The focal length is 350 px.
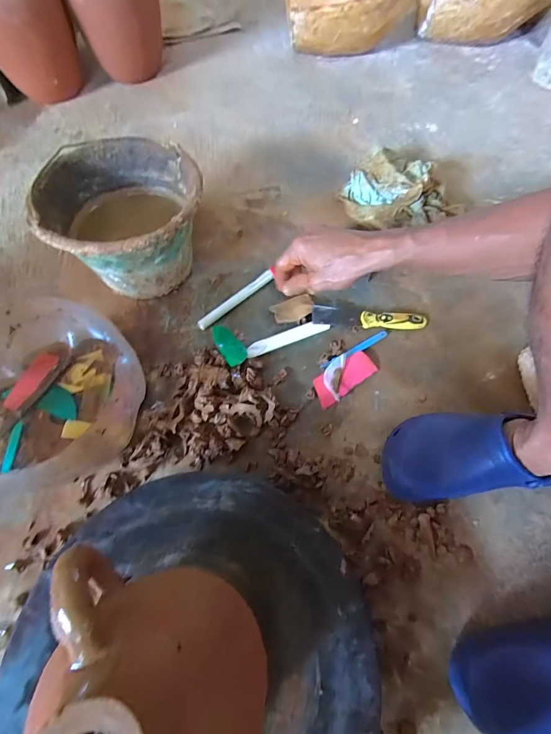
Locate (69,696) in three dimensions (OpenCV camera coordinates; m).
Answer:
(-0.105, 0.169, 0.178)

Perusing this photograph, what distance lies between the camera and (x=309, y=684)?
1.032 feet

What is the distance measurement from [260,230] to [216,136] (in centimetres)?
40.1

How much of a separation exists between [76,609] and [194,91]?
1191 mm

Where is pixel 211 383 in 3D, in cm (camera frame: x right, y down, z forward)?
(-9.6, 2.5, 52.2)

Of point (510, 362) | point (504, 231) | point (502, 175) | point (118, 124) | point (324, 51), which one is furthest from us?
point (324, 51)

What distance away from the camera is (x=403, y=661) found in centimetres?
38.7

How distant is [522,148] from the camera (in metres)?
0.797

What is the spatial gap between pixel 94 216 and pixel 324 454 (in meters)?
0.573

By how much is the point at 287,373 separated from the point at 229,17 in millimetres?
1347

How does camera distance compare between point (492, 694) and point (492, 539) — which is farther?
point (492, 539)

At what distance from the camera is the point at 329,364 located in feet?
1.793

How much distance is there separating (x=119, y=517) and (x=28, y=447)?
0.215 meters

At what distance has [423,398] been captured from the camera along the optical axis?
1.756 feet

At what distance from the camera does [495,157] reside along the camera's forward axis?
0.784 metres

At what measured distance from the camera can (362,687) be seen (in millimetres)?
314

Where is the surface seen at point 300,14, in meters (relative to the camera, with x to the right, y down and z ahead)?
(0.063, -0.906, 0.894)

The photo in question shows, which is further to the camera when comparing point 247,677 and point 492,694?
point 492,694

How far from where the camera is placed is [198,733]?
19.4 cm

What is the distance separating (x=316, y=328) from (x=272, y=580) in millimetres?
366

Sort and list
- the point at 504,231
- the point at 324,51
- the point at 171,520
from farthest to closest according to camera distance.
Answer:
the point at 324,51, the point at 171,520, the point at 504,231

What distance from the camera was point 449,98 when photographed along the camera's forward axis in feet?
2.898

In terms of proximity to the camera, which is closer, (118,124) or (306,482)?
(306,482)
